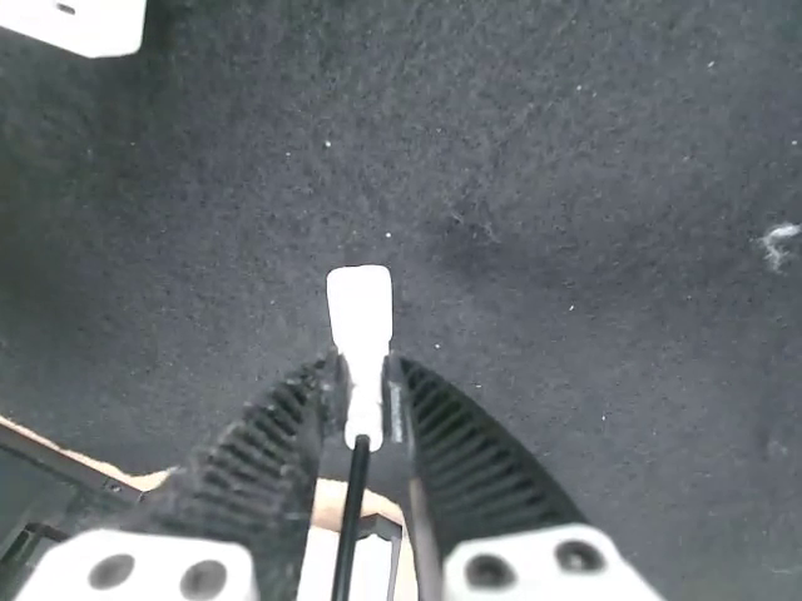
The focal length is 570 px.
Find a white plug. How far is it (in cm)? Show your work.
Pixel: (360, 291)
Edge pixels: (359, 267), (359, 435)
Size in pixels = 435 - 267 = 168 px
True size ≈ 3.8 cm
Depth = focal length · true size / size in pixels = 570 · 3.8 / 168 = 12.9 cm
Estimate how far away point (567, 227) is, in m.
0.165
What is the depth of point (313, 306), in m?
0.182
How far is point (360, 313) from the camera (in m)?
0.131
